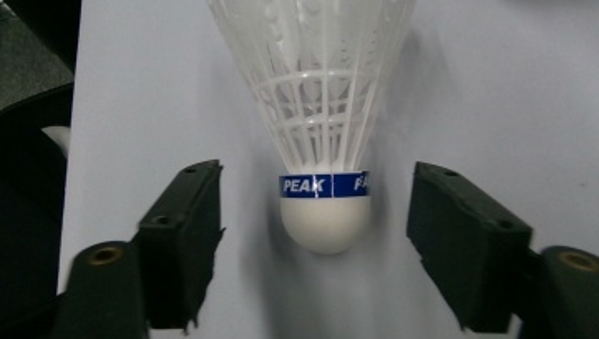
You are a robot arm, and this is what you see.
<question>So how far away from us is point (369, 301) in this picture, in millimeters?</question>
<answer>110 mm</answer>
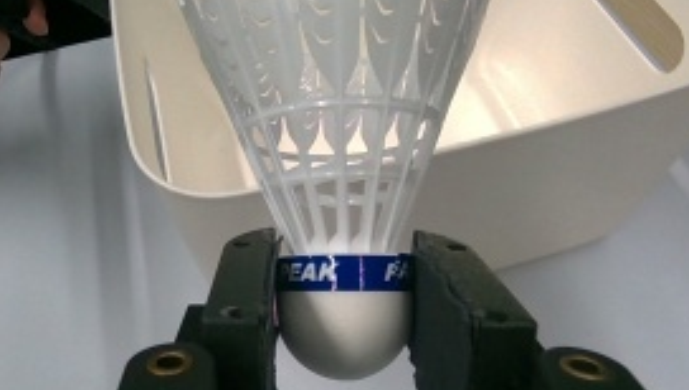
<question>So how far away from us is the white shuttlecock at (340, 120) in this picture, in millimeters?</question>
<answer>90 mm</answer>
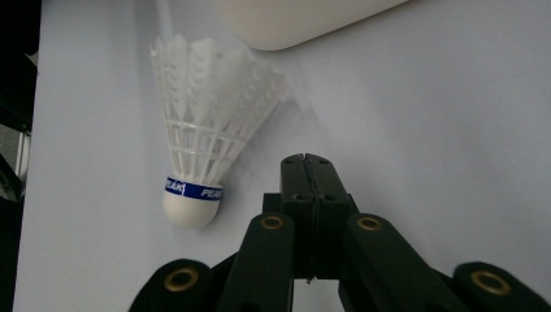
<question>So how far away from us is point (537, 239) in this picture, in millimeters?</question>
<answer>106 mm</answer>
